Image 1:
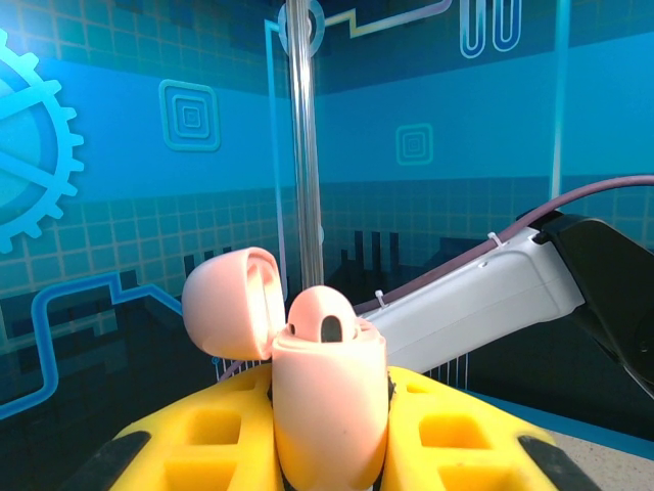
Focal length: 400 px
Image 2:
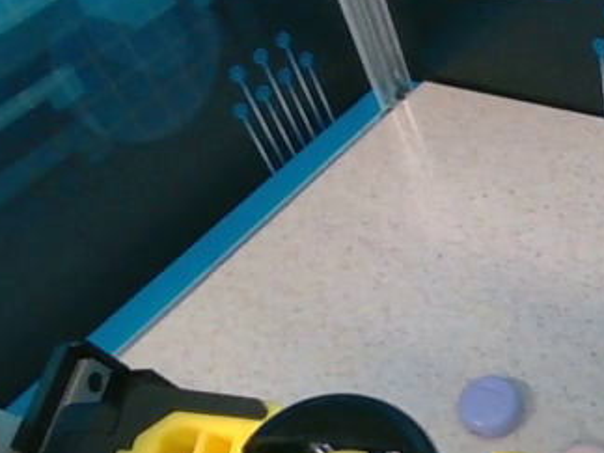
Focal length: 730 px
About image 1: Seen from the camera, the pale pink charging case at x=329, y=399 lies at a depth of 6 cm.
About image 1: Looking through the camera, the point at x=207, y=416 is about 7 cm away.
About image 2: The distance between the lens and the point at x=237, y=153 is 89 cm.
